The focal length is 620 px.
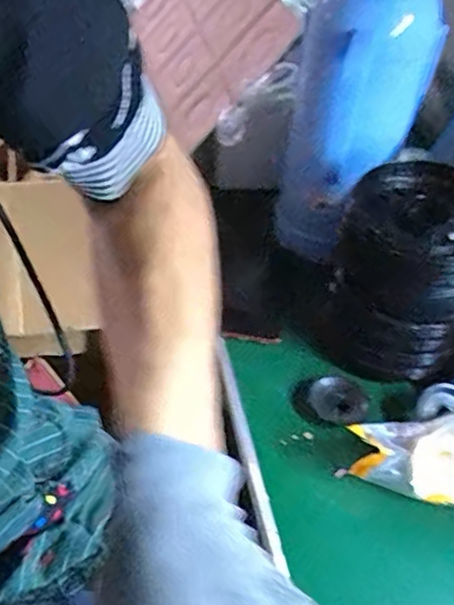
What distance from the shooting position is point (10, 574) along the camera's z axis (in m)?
0.39

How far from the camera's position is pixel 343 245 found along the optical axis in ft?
2.30

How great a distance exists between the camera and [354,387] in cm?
65.2

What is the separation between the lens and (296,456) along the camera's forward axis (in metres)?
0.61

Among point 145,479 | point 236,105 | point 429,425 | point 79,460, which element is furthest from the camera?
point 236,105

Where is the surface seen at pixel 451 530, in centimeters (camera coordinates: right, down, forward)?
(20.7, 21.2, 57.6)

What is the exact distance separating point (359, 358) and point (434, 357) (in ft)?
0.24

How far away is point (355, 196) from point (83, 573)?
18.17 inches

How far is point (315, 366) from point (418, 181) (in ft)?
0.69

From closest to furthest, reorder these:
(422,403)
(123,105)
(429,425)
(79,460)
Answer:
(123,105), (79,460), (429,425), (422,403)

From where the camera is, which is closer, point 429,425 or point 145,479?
point 145,479

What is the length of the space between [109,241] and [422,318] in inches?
14.69

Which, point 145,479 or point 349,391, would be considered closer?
point 145,479

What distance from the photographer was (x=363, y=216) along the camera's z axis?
2.202 feet

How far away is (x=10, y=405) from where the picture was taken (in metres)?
0.38

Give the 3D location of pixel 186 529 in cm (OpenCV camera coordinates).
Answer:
(-1.6, 9.1, 24.2)

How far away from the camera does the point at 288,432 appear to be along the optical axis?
0.62 meters

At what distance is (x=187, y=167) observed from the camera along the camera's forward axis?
0.38 metres

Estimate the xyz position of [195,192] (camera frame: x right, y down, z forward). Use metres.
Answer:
(-0.019, -0.065, 0.370)

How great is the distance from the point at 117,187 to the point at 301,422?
0.36 metres

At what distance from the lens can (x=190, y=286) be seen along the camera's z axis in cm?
32.6

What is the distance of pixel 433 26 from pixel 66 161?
0.45 m

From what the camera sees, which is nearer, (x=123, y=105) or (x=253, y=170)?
(x=123, y=105)
